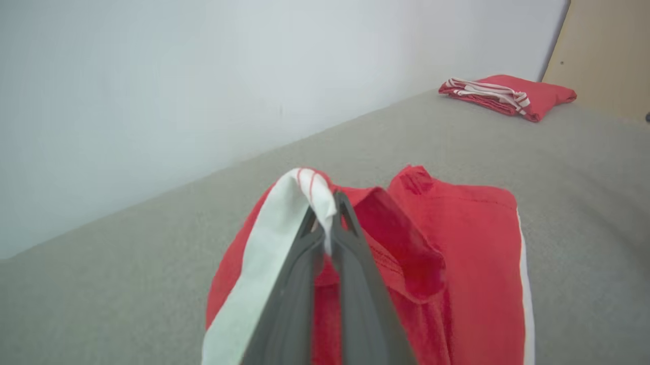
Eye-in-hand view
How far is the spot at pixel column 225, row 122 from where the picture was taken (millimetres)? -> 485 mm
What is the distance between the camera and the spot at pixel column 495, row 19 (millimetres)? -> 739 mm
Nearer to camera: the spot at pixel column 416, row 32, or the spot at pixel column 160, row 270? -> the spot at pixel column 160, row 270
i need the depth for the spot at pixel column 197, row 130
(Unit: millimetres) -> 464 mm
